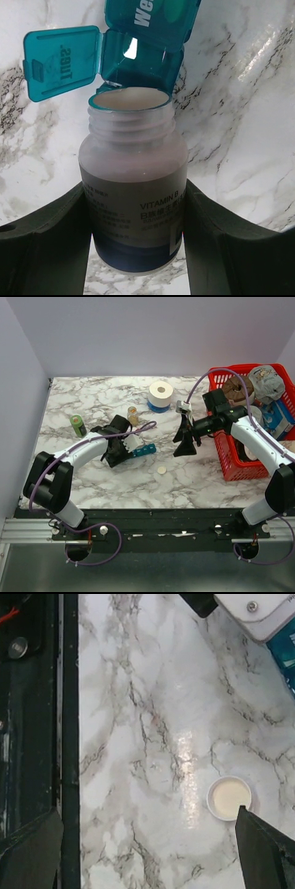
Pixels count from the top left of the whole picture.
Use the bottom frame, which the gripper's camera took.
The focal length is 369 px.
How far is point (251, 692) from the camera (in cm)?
34.6
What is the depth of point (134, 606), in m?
0.417
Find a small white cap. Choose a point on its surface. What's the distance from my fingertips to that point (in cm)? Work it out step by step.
Where the fingertips would meet: at (147, 822), depth ≈ 14.9 cm
Small white cap: at (228, 798), depth ≈ 33.4 cm
Forward = object depth - fingertip depth = 33.4 - 14.9 = 18.5 cm
Right of the fingertips ≈ 6.6 cm
Down from the fingertips ≈ 0.3 cm
Total distance = sqrt(forward^2 + right^2 + down^2) = sqrt(18.5^2 + 6.6^2 + 0.3^2) = 19.6 cm
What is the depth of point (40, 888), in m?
0.124
